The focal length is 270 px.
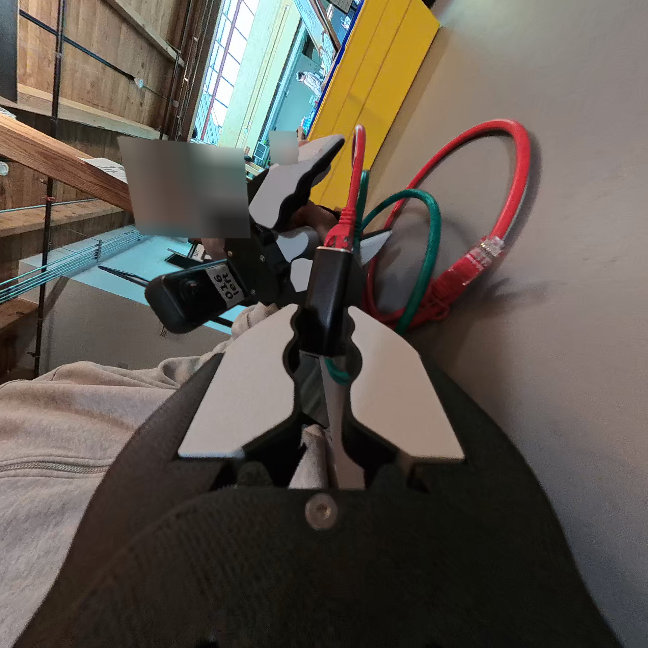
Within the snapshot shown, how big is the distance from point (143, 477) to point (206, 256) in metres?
3.07

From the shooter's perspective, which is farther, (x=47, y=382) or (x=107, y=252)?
(x=107, y=252)

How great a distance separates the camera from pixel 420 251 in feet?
0.68

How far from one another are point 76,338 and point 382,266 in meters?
5.03

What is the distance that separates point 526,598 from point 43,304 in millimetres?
4949

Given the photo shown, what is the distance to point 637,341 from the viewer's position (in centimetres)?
8.1

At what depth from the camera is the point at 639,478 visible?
0.07 meters

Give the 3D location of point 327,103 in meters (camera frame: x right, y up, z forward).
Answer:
(0.005, 0.302, 0.373)

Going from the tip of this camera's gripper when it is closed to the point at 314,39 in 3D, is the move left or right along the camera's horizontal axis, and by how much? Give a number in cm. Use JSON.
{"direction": "left", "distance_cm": 3.6}

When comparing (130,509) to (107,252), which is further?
(107,252)

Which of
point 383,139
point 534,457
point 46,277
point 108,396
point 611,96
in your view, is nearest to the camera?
point 534,457

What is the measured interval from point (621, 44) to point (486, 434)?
0.606ft

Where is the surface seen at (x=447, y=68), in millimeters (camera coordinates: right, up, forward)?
(134, 277, 294)

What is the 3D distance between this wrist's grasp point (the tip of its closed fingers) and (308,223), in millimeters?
129

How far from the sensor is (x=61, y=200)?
3.68 metres

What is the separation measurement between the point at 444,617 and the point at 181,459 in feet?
0.18

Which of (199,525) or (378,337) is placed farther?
(378,337)

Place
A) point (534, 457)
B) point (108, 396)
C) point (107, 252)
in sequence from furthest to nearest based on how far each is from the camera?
1. point (107, 252)
2. point (108, 396)
3. point (534, 457)

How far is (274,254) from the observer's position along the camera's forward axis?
23.5 centimetres

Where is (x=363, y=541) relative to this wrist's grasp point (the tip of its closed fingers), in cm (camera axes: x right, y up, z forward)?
(0.7, -4.5, -9.9)

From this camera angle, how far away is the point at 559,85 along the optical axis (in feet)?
0.47

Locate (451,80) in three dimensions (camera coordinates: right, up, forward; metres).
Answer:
(0.128, 0.244, 0.273)

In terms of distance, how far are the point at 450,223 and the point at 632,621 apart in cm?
18.8

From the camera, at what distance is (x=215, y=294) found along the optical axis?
9.11 inches

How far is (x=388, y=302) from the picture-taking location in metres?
0.22

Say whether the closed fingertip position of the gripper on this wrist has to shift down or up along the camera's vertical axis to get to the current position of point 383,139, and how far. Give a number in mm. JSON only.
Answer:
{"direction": "up", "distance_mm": 272}

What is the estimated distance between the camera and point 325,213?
9.83 inches
